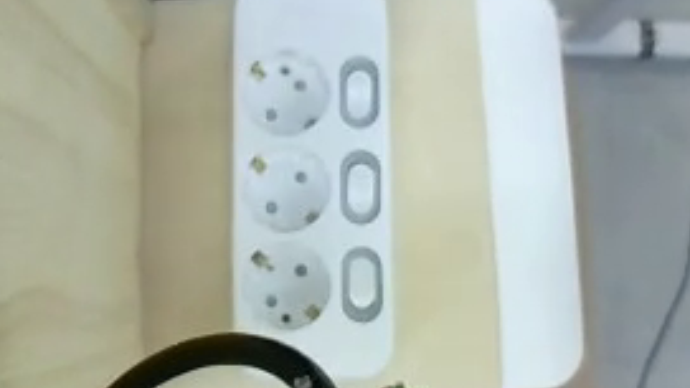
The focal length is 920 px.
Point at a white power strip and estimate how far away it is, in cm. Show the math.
Pixel: (310, 209)
Edges: (234, 178), (391, 178)
Size in the image = 391 - 234 = 157 px
Real size: about 6.8 cm
Distance from the camera = focal length * real size / size in the image = 920 * 6.8 / 157 = 39.8 cm
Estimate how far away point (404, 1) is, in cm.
43.7
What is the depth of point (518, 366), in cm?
42.2
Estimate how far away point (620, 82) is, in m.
1.424
